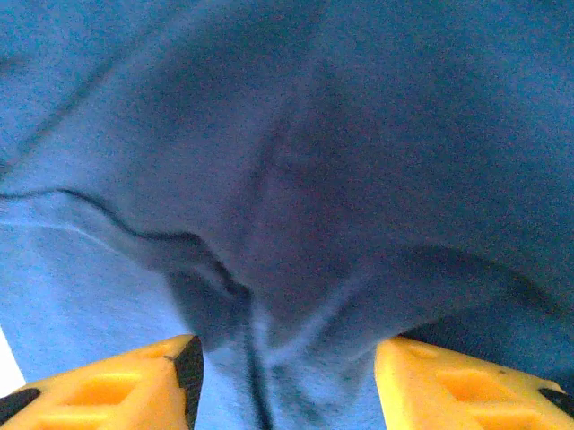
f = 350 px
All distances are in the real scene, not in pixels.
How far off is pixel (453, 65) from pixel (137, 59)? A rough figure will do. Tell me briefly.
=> 3 inches or so.
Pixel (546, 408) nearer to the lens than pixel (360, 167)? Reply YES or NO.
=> YES.
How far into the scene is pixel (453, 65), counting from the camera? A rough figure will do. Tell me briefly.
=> It's about 3 inches away.
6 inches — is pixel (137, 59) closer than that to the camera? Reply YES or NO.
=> YES.
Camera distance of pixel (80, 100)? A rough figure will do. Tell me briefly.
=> Roughly 4 inches from the viewpoint.
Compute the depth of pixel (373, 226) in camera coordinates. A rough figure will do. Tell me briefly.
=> It's about 3 inches away.
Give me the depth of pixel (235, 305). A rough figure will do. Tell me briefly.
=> Close to 4 inches.
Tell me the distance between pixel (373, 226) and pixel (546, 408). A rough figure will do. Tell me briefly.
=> The distance is about 2 inches.
